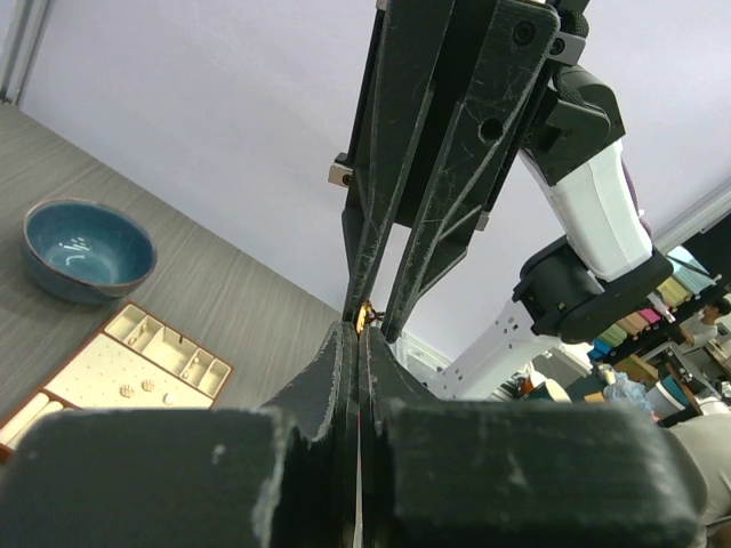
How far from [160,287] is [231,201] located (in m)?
0.229

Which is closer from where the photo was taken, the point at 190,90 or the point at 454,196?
the point at 454,196

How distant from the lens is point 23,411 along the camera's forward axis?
0.402 metres

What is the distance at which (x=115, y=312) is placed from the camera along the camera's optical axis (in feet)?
1.752

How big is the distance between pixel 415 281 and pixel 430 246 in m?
0.013

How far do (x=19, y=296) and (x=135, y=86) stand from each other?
0.381 meters

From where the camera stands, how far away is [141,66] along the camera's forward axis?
2.227 feet

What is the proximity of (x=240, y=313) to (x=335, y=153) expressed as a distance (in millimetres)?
301

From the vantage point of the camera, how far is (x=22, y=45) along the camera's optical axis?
0.656 meters

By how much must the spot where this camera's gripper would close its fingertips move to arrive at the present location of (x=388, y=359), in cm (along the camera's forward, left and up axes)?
(-4.2, -0.9, -0.2)

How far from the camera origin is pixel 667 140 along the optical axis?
0.700 metres

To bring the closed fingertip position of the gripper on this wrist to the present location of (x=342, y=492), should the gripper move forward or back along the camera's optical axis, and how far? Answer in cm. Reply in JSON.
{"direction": "back", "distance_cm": 8.9}

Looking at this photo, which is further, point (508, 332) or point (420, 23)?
point (508, 332)

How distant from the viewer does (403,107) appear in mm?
158

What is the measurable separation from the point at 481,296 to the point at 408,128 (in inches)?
30.62

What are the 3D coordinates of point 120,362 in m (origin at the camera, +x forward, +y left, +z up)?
(0.490, 0.271, -0.095)

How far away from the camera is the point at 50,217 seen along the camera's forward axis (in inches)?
20.40

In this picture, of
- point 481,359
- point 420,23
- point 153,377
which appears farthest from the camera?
point 481,359

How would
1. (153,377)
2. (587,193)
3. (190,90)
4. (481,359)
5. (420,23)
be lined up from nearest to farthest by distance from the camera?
(420,23) → (587,193) → (153,377) → (481,359) → (190,90)

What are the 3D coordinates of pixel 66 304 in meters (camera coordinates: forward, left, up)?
(0.518, 0.349, -0.033)

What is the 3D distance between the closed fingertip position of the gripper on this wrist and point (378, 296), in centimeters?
74.2

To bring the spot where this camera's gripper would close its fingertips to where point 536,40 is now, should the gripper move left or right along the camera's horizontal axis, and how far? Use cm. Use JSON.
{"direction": "right", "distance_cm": 6.1}

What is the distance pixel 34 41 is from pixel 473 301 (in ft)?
2.791

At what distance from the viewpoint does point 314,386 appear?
0.090 metres

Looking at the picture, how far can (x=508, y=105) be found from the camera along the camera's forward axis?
155mm

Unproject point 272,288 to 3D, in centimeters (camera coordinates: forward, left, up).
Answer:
(78.6, 16.5, -2.1)

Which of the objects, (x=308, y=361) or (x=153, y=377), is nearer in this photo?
(x=153, y=377)
